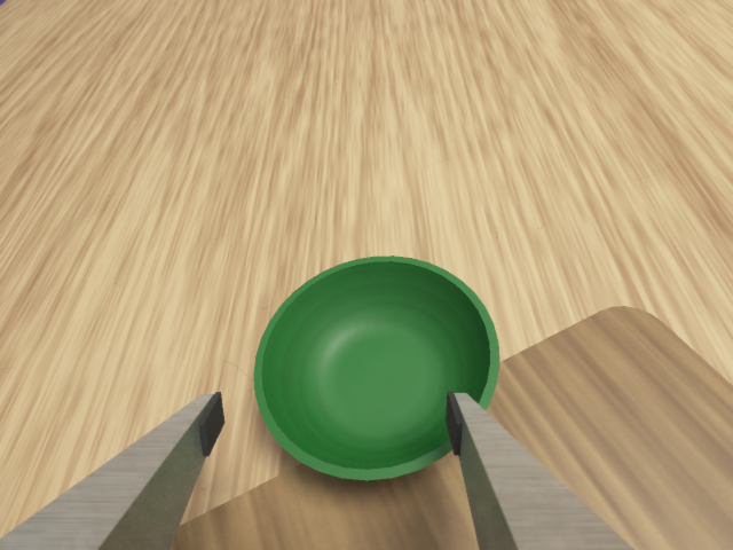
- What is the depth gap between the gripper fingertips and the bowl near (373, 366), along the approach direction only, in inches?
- 1.9 inches along the approach axis.
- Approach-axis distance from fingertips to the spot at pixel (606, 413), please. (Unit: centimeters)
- Around 2.4 centimeters forward.
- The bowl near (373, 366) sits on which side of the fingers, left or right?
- I'm going with right.
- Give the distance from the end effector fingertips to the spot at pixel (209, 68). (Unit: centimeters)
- roughly 35.8 centimeters
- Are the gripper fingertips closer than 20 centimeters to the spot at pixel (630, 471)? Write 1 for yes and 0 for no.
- 1
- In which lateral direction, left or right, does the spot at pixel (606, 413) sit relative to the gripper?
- That's right.
